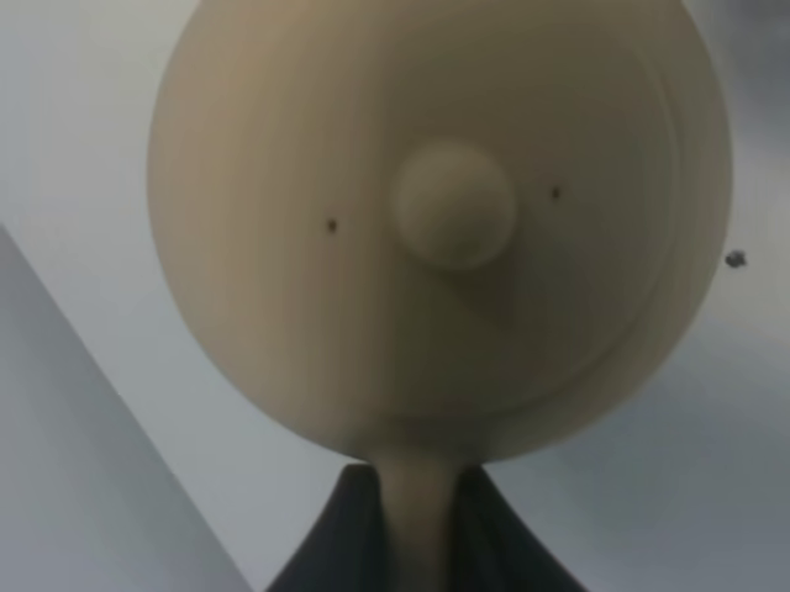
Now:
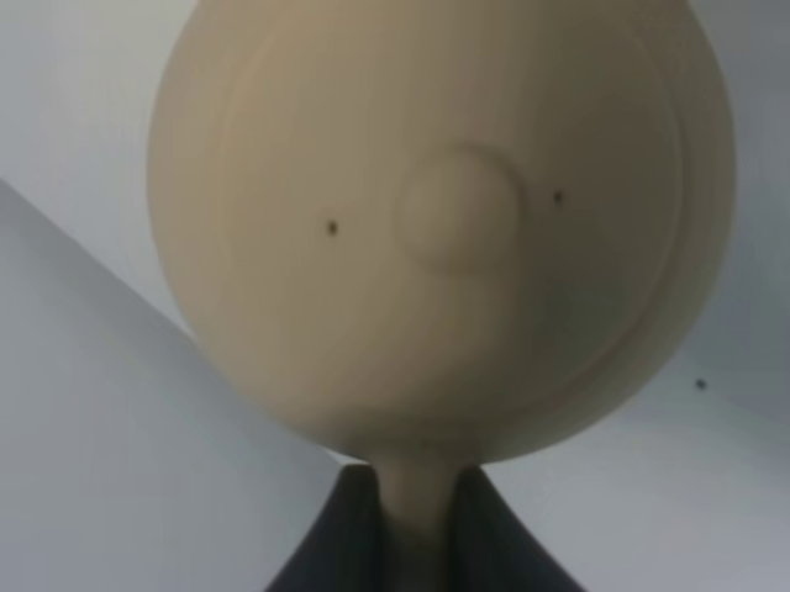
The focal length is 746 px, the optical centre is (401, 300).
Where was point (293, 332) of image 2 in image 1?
[224, 176]
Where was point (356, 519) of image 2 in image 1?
on the gripper
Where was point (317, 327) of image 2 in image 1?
[253, 178]
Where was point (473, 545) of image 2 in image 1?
on the gripper
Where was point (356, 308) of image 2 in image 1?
[301, 172]
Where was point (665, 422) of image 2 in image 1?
hidden
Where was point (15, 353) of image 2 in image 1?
out of view
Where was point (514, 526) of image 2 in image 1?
on the gripper
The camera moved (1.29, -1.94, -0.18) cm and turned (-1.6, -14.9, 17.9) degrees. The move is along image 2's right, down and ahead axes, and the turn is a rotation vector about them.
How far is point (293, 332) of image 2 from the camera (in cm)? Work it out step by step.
Same point in image 1: (224, 176)
Lens distortion: small
Without the rotation = (224, 176) rotated by (1.6, 14.9, -17.9) degrees = (386, 188)
Shift in y = 188 - 332 = -144 px
Pixels from centre = 188 - 300 = -112 px
Depth = (focal length * move down - pixels from centre * move ahead) / shift = (746 * (-1.94) - (-112) * (-0.18)) / (-144) = (-1447.24 - 20.16) / (-144) = -1467.4 / (-144) = 10.2 cm
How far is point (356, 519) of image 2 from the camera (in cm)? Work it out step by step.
Same point in image 1: it moves with the camera, so can't triangulate
Estimated depth ≈ 9.8 cm
